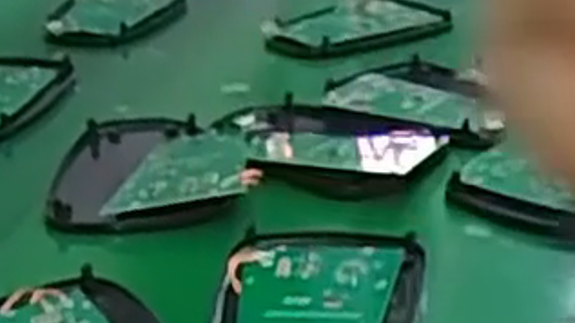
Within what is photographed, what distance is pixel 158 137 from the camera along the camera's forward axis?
511mm

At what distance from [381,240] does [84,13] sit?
0.319 m

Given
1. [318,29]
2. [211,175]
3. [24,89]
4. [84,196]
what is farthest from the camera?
[318,29]

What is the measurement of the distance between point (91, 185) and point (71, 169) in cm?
1.1

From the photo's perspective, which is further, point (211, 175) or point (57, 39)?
point (57, 39)

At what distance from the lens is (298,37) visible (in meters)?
0.616

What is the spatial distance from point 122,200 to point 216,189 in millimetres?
35

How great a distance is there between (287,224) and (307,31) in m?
0.221

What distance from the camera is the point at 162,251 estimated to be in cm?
42.8

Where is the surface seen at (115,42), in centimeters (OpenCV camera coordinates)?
(-9.0, -6.2, 63.4)

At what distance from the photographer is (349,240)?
40.7 cm

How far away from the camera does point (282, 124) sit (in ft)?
1.657

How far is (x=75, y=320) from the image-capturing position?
14.24 inches

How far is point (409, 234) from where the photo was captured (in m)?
0.406

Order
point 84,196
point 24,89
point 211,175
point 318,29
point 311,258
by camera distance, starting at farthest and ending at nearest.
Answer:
1. point 318,29
2. point 24,89
3. point 84,196
4. point 211,175
5. point 311,258

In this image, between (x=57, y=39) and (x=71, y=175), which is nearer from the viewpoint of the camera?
(x=71, y=175)

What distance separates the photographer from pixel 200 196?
1.394 feet

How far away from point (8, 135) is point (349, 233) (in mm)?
186

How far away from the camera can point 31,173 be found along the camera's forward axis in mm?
516

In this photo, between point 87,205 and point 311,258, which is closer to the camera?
point 311,258

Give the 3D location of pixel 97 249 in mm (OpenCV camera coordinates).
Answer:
(-68, 32, 432)

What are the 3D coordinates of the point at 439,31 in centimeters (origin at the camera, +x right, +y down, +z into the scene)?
(8.0, -6.8, 62.8)

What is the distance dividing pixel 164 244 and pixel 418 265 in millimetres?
93
